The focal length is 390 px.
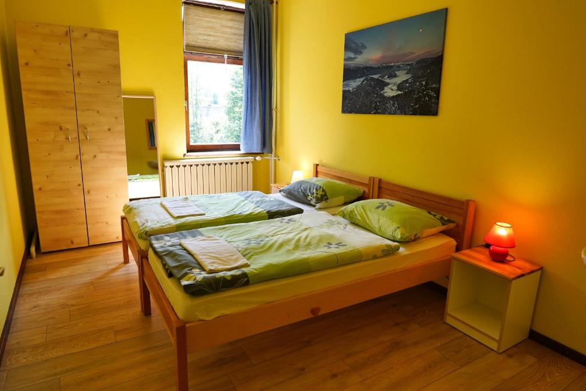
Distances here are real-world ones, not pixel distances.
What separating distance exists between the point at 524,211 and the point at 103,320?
2.80 meters

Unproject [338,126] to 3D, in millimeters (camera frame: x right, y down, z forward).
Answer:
(448, -689, 3922)

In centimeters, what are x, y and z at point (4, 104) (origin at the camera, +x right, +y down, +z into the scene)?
(-237, -75, 324)

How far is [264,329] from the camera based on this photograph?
2.07m

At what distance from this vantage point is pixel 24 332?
7.99 ft

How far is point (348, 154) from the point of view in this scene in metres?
3.82

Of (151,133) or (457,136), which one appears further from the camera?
(151,133)

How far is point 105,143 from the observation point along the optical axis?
368cm

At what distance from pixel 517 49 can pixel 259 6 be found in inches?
120

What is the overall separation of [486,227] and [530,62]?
1.08 metres

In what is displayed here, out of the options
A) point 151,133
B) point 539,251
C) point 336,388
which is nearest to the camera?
point 336,388

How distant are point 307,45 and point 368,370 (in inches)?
132

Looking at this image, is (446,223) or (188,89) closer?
(446,223)

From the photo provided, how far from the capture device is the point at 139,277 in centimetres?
264

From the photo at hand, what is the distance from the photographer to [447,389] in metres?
2.06

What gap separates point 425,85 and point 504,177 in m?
0.90

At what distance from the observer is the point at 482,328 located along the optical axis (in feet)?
8.14

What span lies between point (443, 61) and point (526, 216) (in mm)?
1220

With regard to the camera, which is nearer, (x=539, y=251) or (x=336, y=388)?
(x=336, y=388)

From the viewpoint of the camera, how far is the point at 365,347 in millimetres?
2404

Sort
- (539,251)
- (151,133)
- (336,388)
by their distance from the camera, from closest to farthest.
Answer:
(336,388) → (539,251) → (151,133)

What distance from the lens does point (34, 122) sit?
339cm

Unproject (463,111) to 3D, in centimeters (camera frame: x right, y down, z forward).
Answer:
(119, -59, 275)
